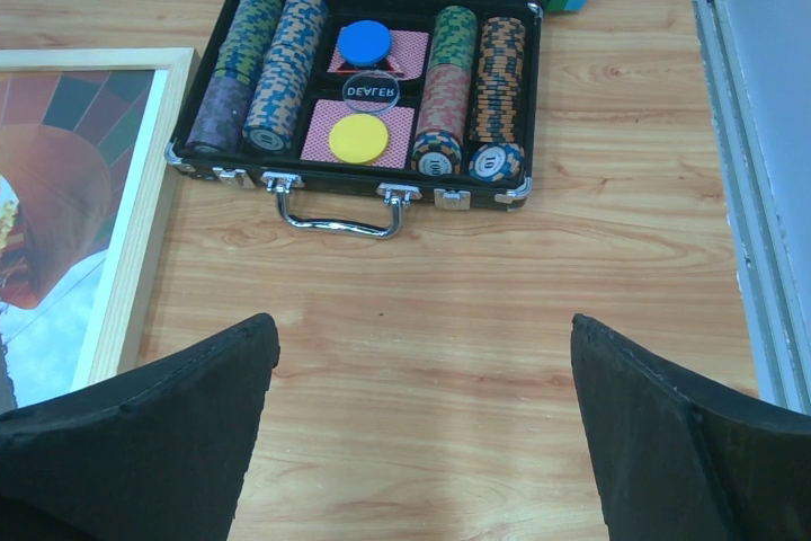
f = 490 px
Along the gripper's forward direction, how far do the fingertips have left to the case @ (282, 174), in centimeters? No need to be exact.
22 centimeters

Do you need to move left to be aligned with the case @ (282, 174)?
yep

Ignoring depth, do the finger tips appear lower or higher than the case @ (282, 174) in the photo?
lower

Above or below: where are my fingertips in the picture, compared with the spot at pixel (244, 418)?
above

